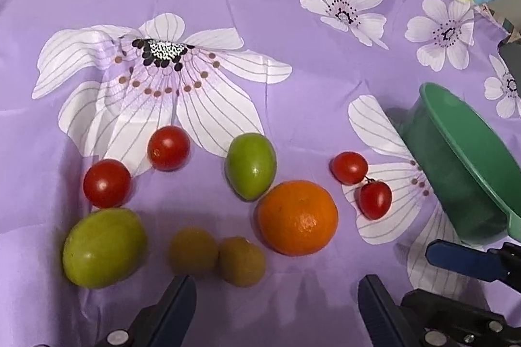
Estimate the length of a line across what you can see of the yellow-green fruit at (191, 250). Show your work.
Physical span ≈ 2.6 cm
Edge pixels: (167, 249), (218, 253)
Span in pixels = sqrt((218 - 167)^2 + (253 - 249)^2) = 51 px
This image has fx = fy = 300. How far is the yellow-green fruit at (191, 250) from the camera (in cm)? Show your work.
Depth = focal length * physical span / span in pixels = 300 * 2.6 / 51 = 15.3 cm
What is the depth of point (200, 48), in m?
0.221
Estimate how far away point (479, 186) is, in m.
0.208
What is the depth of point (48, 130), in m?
0.128
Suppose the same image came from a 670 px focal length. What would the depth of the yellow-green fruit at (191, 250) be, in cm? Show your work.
Depth = focal length * physical span / span in pixels = 670 * 2.6 / 51 = 34.2 cm
